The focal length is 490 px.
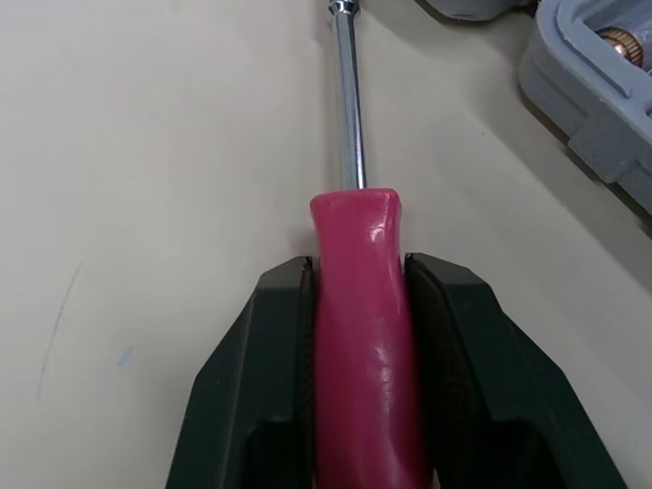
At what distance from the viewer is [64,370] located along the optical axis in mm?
97

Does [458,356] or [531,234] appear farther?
[531,234]

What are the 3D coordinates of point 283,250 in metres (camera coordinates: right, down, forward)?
(-0.009, 0.001, 0.106)

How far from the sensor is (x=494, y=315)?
0.229 ft

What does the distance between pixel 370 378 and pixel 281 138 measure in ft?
0.201

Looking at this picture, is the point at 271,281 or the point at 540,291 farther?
the point at 540,291

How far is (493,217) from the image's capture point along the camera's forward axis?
10.9 cm

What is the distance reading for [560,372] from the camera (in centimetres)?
6.4

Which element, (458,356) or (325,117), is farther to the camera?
(325,117)

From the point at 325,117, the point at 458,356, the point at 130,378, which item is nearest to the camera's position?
the point at 458,356

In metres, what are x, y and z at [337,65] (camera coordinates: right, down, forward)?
(0.003, -0.043, 0.115)

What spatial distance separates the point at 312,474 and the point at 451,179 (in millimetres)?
69

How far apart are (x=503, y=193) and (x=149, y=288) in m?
0.081

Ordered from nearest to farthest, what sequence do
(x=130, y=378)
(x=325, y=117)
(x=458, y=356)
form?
(x=458, y=356), (x=130, y=378), (x=325, y=117)

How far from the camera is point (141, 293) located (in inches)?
4.02

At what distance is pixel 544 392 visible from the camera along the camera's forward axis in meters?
0.062

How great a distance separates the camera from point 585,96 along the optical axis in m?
0.098

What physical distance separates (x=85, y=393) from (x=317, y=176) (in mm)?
65

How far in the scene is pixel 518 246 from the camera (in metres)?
0.106

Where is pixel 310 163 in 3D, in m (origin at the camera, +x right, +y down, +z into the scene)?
(-0.004, -0.019, 0.112)

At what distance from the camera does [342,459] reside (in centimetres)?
7.5

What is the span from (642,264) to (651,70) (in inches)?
1.96

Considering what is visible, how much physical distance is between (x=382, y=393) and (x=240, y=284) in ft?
0.131
